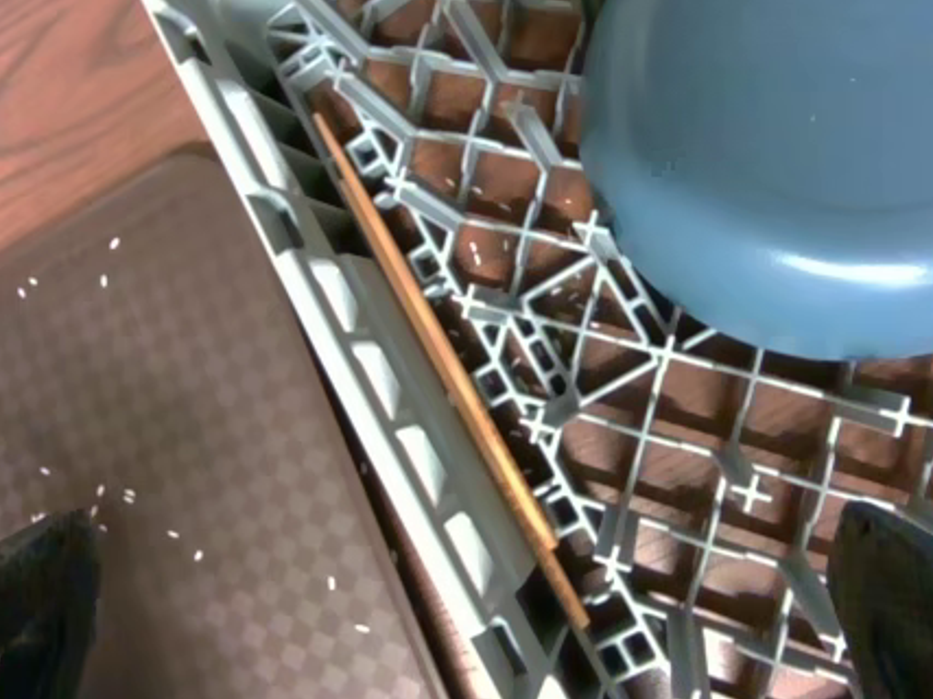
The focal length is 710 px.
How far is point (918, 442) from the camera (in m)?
0.300
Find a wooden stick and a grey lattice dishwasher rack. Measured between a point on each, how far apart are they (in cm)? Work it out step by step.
Wooden stick: pixel (416, 306), depth ≈ 33.7 cm
Grey lattice dishwasher rack: pixel (376, 18), depth ≈ 37.1 cm
Gap in the image plane ≈ 15.3 cm
Depth gap = 37.1 - 33.7 = 3.4 cm
Distance = √(gap in the image plane² + depth gap²) = √(15.3² + 3.4²) = 15.7 cm
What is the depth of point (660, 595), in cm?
32.5
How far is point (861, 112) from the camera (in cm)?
22.1
